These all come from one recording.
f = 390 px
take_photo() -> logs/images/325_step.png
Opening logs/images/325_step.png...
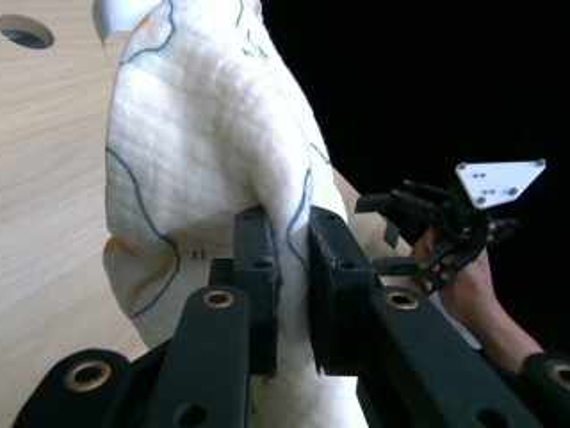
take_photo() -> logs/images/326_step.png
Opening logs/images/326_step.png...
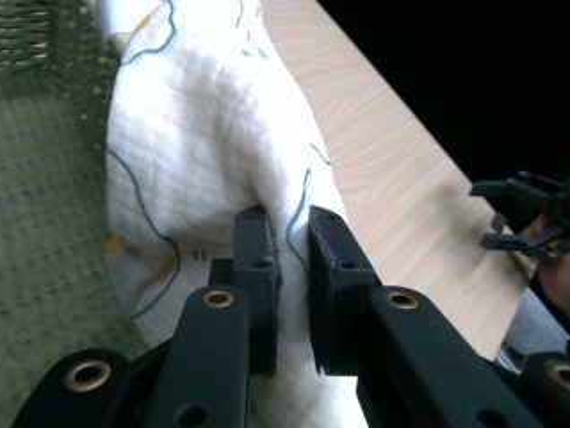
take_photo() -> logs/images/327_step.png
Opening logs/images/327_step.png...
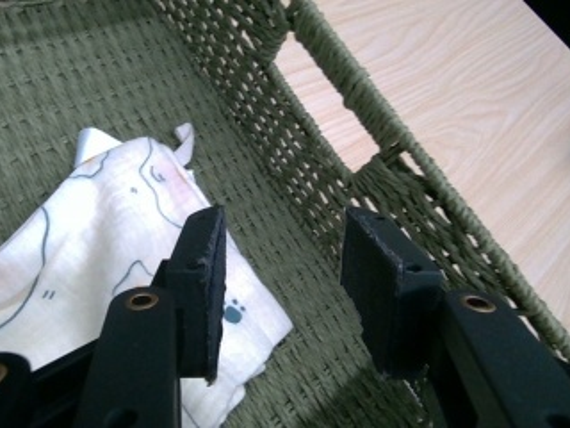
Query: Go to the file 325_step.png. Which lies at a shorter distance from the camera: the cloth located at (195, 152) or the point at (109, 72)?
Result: the cloth located at (195, 152)
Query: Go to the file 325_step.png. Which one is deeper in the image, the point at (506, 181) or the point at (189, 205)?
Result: the point at (506, 181)
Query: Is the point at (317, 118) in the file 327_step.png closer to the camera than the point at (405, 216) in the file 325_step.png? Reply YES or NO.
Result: YES
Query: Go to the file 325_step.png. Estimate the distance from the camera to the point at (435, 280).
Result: 38.8 cm
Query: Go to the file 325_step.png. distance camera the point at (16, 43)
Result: 35.9 cm
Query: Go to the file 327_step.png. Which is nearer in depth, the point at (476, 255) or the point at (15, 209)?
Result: the point at (476, 255)
